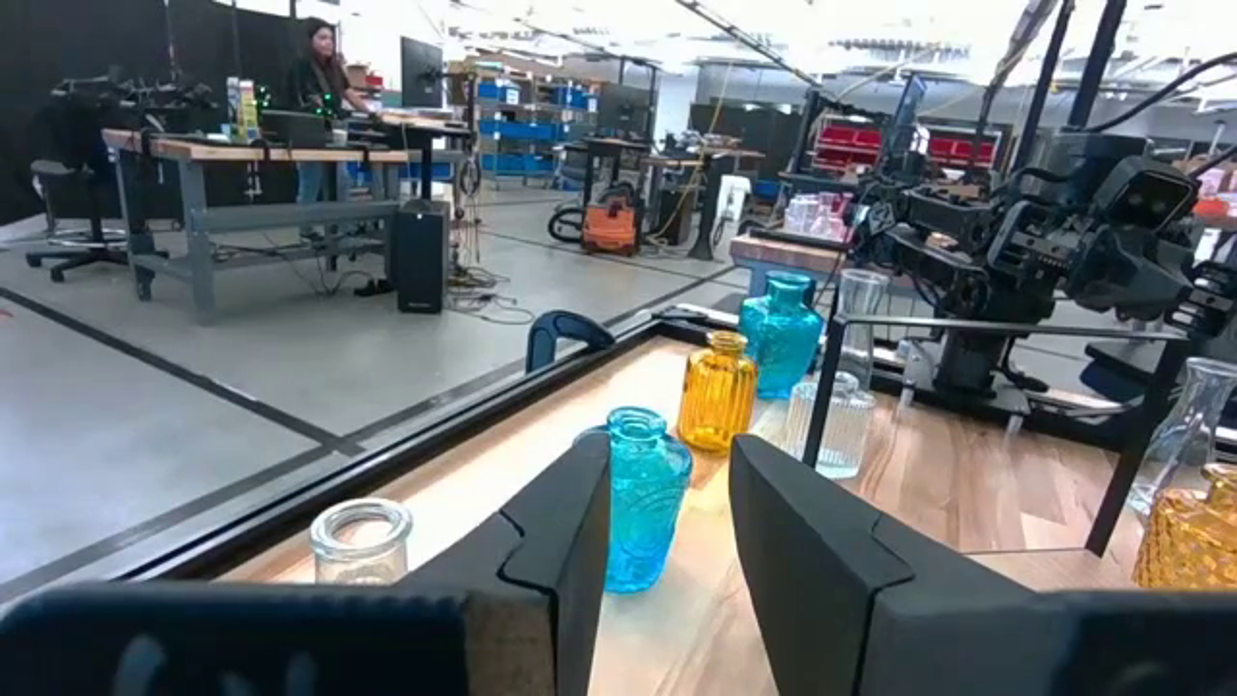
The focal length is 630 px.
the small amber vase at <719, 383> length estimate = 10.2 cm
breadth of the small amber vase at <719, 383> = 6.0 cm
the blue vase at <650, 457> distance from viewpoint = 33.9 cm
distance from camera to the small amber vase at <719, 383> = 51.7 cm
